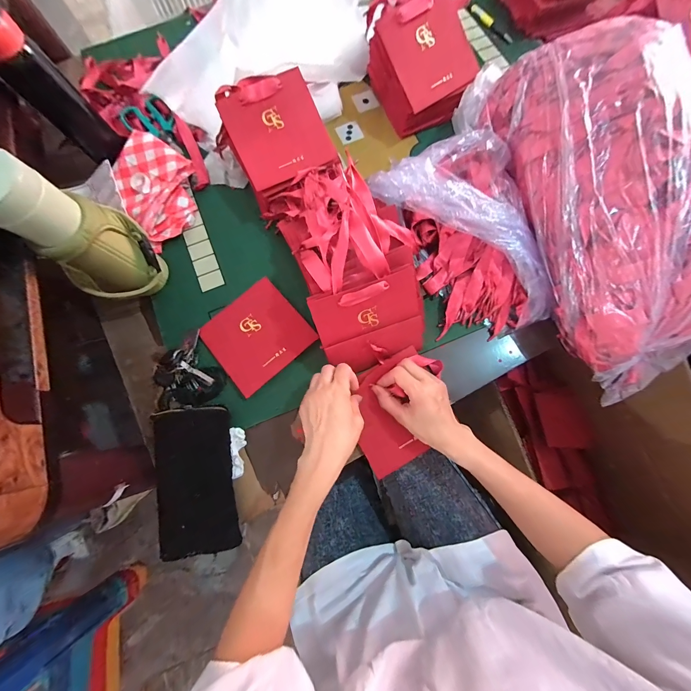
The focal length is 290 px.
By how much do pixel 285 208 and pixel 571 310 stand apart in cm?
44.1

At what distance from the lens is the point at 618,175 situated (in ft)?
1.23

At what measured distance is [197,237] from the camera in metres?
0.50

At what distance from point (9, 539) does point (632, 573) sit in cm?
58.0

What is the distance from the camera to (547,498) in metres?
0.36

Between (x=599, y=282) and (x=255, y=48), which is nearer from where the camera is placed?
(x=599, y=282)

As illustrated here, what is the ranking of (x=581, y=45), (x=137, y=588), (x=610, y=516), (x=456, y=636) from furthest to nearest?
(x=137, y=588) > (x=610, y=516) > (x=581, y=45) > (x=456, y=636)

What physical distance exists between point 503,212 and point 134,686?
1.31 meters

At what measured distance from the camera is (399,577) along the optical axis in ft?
1.36

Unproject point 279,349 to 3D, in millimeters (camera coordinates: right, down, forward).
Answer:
(-101, 7, 446)

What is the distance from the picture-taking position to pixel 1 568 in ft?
1.38

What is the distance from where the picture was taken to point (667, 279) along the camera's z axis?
1.169 ft

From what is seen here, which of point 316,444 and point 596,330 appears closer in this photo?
point 316,444

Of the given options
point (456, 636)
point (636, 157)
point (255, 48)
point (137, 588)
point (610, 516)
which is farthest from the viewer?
point (137, 588)

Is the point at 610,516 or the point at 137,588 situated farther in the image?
the point at 137,588

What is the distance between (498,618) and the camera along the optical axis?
1.020ft

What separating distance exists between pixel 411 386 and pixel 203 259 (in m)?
0.40

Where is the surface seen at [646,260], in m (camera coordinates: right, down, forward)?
(0.365, -0.103, 0.354)

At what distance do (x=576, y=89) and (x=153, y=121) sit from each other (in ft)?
2.25

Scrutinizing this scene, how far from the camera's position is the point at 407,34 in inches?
18.26

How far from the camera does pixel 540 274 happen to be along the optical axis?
40.9 centimetres

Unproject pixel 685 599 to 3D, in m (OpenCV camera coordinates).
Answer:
(0.308, 0.230, 0.265)

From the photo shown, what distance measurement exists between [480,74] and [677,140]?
296 mm
